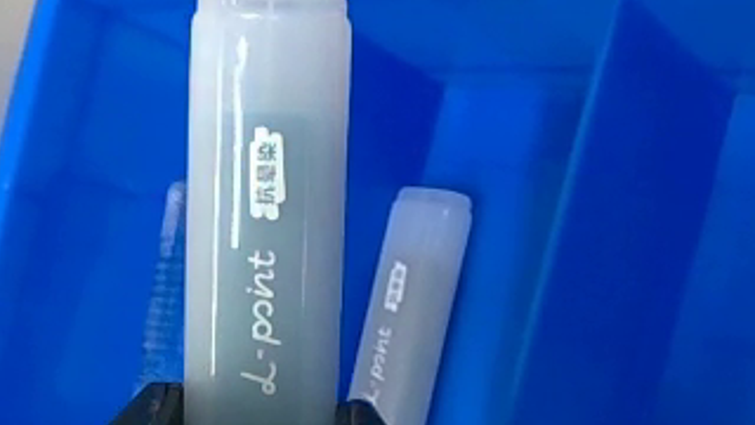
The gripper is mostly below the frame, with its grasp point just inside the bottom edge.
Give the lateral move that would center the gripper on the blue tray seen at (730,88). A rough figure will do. 10 cm to the right.
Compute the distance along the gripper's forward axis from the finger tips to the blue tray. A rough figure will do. ~8 cm.
